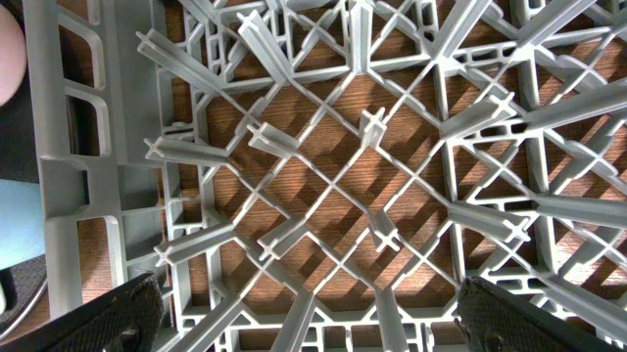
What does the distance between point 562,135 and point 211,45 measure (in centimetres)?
25.1

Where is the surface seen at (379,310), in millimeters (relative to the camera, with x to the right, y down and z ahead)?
(39, 76, 179)

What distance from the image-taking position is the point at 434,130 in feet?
0.736

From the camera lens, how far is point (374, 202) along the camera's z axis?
0.757 feet

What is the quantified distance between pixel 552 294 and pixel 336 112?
174 millimetres

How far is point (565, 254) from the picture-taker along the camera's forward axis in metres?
0.209

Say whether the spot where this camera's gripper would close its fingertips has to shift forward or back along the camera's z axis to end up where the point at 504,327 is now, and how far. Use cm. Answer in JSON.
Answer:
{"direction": "back", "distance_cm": 2.0}

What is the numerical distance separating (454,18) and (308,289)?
190 mm

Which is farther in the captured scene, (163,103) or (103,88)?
(163,103)

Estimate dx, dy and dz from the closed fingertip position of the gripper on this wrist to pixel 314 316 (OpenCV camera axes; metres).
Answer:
(0.003, 0.064, 0.127)

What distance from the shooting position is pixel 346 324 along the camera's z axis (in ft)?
0.706

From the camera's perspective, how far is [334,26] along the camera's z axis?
22.6cm

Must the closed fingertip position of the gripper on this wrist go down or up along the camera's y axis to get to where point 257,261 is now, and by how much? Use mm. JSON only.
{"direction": "down", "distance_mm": 25}

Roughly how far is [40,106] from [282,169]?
144mm

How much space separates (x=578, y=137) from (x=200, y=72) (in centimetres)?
25.2

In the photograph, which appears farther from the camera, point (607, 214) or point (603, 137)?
point (603, 137)

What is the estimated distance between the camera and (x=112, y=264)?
7.69 inches

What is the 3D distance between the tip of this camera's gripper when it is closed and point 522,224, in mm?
96

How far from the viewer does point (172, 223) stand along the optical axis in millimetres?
234

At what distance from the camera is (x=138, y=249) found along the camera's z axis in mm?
213

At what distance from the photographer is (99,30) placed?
0.191 meters

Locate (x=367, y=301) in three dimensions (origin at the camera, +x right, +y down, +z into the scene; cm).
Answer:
(4.2, 9.2, 23.1)

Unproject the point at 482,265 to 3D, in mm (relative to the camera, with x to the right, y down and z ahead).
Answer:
(114, 60, 209)

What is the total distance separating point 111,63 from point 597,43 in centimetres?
30.9

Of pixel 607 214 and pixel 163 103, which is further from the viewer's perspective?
pixel 163 103

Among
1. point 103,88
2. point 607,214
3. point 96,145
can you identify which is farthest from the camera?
point 96,145

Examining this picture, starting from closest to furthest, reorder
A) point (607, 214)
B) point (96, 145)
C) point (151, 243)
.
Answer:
point (607, 214) → point (151, 243) → point (96, 145)
